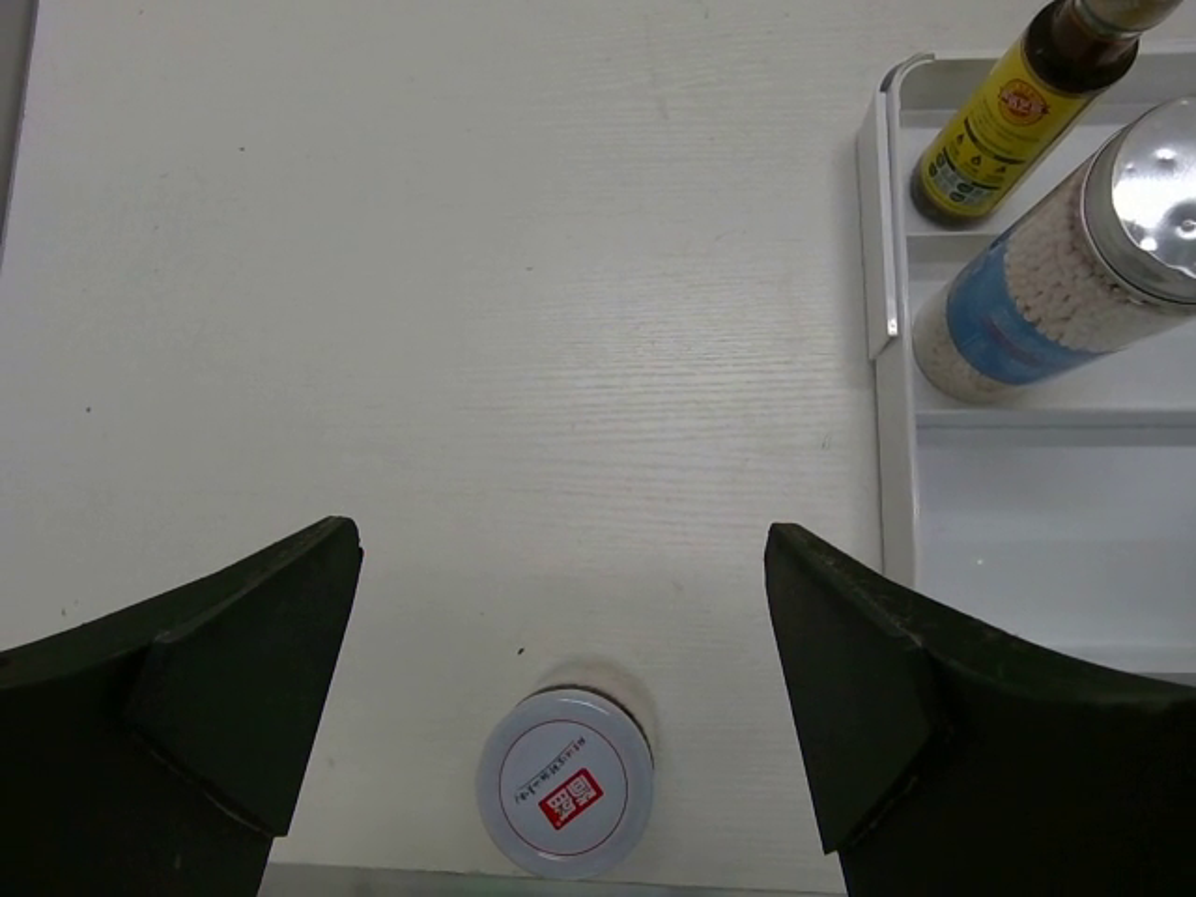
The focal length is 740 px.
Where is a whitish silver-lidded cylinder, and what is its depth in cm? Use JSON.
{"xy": [1090, 275], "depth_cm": 21.6}
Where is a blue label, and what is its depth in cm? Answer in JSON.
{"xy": [995, 337], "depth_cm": 27.4}
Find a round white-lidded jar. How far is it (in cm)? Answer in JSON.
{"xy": [567, 761], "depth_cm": 24.8}
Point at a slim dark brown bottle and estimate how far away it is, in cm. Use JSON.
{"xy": [1077, 47], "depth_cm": 24.0}
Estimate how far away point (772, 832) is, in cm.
32.8
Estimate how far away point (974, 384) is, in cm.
31.5
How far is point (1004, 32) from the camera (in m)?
0.38
